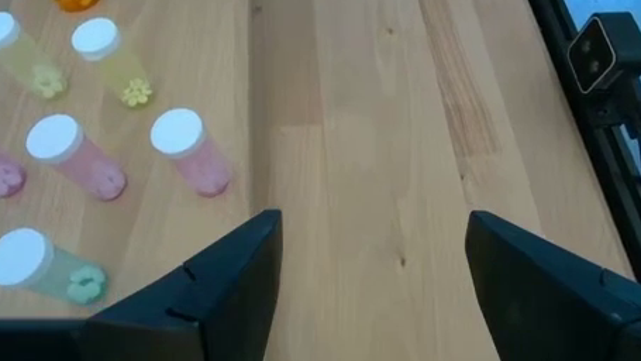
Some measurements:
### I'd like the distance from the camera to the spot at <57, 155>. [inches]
9.3 inches

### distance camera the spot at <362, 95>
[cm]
35.9 centimetres

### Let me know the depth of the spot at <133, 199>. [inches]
11.3 inches

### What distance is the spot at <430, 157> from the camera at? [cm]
33.2 centimetres

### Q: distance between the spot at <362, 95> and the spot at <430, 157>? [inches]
2.9 inches

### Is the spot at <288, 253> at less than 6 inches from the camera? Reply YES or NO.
NO

